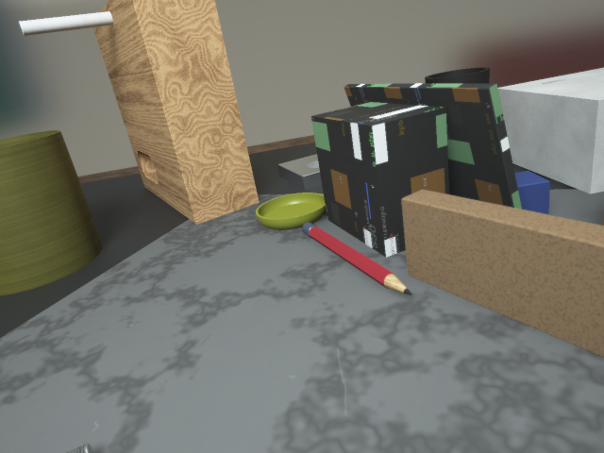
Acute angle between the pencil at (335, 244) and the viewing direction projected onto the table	22°
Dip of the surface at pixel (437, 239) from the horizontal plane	90°
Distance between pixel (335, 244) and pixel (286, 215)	3.4 in
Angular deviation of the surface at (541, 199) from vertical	0°
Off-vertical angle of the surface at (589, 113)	0°
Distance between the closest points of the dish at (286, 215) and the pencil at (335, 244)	0.4 in
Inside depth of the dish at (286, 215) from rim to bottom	0.3 in
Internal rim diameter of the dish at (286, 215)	2.1 in
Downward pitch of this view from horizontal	22°
